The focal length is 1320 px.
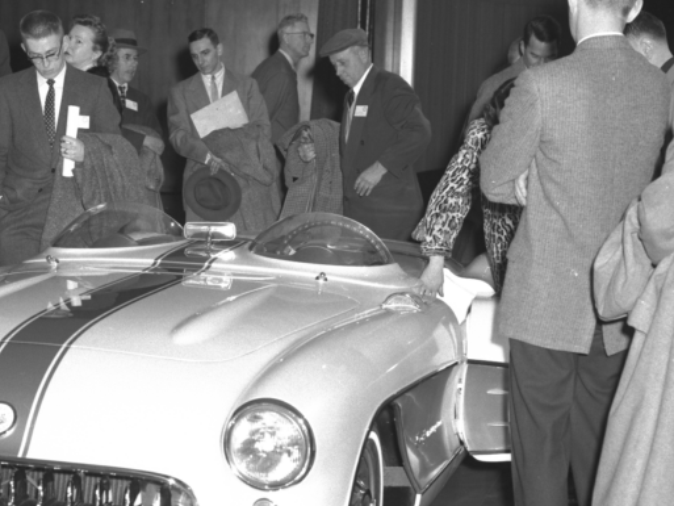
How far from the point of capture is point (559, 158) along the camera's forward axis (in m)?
3.55

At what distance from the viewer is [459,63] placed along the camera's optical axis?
12.9 m

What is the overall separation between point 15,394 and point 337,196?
3.84 m

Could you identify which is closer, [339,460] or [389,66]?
[339,460]

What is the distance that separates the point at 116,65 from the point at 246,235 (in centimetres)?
298

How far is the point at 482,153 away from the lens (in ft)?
12.1

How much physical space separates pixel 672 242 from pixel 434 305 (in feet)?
3.76

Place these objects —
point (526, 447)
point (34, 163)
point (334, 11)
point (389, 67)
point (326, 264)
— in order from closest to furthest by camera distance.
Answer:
point (526, 447)
point (326, 264)
point (34, 163)
point (334, 11)
point (389, 67)

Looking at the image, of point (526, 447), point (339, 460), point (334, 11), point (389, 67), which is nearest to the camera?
point (339, 460)

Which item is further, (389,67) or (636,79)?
(389,67)

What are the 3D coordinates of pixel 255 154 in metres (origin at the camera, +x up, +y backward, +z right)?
(0.51, -6.82, -0.42)

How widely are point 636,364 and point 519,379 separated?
20.4 inches

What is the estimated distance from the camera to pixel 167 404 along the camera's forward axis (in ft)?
10.2

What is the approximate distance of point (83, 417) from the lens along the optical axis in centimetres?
307

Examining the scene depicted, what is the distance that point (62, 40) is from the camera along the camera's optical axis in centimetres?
565

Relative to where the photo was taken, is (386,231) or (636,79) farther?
(386,231)

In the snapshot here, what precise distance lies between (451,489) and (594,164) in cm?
205

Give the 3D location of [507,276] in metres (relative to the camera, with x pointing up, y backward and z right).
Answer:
(-0.07, -3.66, 0.47)

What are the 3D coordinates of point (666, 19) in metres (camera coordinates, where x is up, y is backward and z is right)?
(2.91, -17.01, 4.10)

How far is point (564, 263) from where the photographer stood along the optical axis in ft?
11.7

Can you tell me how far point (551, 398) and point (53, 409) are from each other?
4.48ft

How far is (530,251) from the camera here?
361cm

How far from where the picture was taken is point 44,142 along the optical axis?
5645mm
